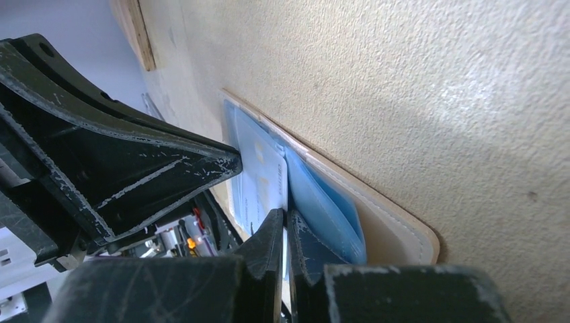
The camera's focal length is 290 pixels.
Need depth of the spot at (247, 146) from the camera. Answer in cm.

16.8 cm

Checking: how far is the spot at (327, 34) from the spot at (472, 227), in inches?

2.6 in

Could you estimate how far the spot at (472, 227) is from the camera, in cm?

6.9 cm

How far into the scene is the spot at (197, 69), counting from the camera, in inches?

8.8 in

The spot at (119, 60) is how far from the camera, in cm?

55.8 cm

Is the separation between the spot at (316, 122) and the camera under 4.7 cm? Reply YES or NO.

NO

